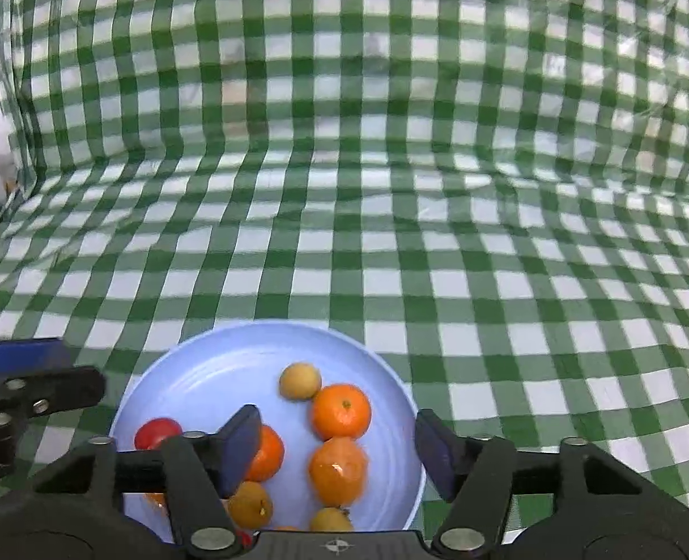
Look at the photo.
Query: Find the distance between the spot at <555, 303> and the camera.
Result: About 355mm.
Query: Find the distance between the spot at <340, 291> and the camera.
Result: About 361mm.
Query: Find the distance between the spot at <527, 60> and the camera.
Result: About 473mm.
